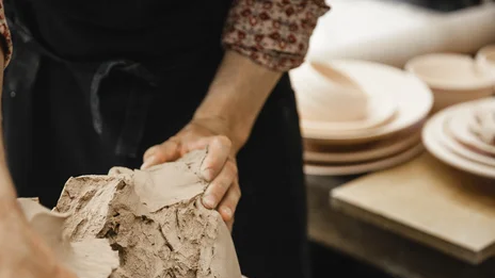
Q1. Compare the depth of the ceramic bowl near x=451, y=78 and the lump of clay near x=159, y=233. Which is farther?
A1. the ceramic bowl

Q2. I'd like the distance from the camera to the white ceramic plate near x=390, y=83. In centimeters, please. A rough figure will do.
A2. 184 cm

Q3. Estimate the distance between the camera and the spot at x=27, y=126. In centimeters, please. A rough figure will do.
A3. 142 cm

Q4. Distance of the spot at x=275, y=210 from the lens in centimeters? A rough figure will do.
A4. 143 cm

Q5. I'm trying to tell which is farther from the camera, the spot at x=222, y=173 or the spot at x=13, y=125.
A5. the spot at x=13, y=125

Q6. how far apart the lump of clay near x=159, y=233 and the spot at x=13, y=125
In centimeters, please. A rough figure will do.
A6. 39 cm

